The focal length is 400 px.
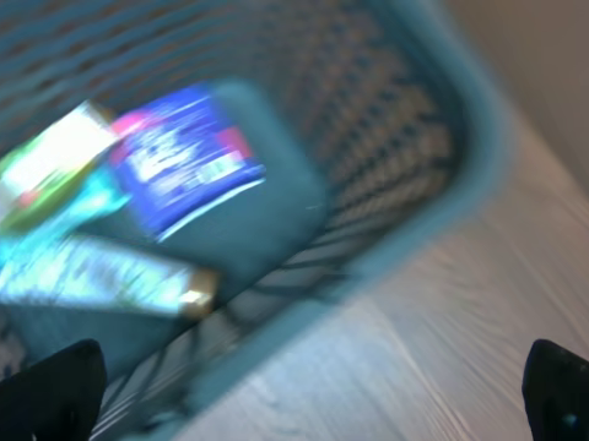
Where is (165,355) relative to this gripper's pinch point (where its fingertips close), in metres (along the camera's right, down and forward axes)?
(-0.130, 0.100, 0.302)

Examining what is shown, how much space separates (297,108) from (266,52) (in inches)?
2.90

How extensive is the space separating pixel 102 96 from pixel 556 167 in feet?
2.051

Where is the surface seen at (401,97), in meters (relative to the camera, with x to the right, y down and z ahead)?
(0.092, -0.106, 0.339)

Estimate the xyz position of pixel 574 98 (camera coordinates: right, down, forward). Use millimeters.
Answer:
(405, -177, 557)

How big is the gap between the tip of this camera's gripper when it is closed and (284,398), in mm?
404

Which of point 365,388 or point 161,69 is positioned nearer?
point 161,69

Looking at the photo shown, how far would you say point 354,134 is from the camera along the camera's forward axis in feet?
1.399

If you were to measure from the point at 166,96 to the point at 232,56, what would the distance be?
0.287 feet

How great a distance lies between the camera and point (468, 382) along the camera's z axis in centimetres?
50.2

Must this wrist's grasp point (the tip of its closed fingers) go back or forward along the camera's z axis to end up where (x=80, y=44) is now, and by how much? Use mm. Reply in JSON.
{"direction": "forward", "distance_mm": 227}

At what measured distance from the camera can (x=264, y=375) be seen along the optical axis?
46.2cm

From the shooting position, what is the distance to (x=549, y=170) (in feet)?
1.946

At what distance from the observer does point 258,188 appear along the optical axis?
18.58 inches

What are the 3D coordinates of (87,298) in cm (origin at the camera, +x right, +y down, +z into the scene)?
(-21.1, 8.0, 41.2)

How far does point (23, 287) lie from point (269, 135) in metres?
0.305

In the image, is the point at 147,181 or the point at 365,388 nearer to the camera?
the point at 147,181

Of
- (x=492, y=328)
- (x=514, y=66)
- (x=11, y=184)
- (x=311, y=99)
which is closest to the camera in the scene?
(x=11, y=184)

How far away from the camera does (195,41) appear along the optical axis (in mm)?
393

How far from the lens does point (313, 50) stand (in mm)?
418

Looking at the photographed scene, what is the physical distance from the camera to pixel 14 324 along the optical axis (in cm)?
39.9

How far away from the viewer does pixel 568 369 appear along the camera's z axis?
0.074 metres

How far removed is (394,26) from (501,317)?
411mm

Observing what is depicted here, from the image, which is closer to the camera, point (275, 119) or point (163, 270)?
point (163, 270)

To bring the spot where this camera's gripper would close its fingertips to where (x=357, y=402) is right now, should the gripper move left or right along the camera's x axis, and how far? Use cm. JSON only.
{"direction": "right", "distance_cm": 7.4}

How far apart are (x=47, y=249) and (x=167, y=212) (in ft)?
0.417

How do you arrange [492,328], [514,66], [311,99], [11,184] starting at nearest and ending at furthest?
[11,184]
[311,99]
[492,328]
[514,66]
